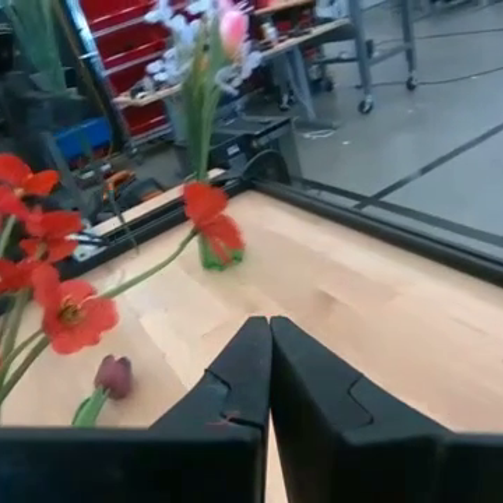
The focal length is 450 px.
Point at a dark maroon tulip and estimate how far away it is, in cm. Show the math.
Location: (112, 379)
Endpoints: (109, 395), (121, 357)
Size in pixels = √((121 − 109)² + (395 − 357)²) = 40 px
True size ≈ 4.0 cm
Depth = focal length × true size / size in pixels = 450 × 4.0 / 40 = 45.0 cm
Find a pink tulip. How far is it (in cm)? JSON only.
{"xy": [234, 20], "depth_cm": 47.8}
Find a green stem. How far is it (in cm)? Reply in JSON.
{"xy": [91, 407], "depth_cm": 44.9}
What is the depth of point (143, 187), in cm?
201.9
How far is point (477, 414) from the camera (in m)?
0.334
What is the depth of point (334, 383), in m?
0.071
